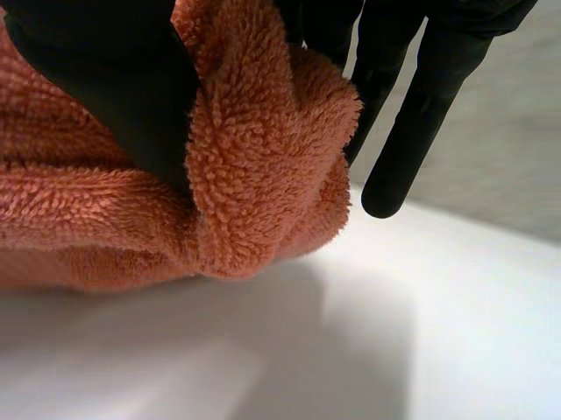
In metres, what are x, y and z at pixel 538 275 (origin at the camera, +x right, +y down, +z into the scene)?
(0.269, 0.070, 0.352)

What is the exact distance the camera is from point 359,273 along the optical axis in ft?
0.88

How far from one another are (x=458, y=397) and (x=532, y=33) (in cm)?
51.2

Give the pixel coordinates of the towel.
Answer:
(263,149)

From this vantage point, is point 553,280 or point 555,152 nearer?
point 553,280

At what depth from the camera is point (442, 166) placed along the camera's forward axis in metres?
0.55

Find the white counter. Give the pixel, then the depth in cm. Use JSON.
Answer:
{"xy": [421, 332], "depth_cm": 21.4}

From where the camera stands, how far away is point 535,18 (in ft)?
1.51

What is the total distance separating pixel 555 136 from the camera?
1.569 ft

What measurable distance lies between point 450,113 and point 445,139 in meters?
0.04

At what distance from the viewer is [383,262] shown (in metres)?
0.30

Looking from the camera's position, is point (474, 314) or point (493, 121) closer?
point (474, 314)

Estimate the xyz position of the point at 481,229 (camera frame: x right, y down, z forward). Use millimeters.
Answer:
(291, 32, 489)

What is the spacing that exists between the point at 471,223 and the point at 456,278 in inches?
9.87

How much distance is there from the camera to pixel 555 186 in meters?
0.49

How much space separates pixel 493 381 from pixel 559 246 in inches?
16.80

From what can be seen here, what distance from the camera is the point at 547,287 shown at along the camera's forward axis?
32.4 cm

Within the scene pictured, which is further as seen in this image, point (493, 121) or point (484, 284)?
point (493, 121)

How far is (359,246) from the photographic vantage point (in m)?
0.32
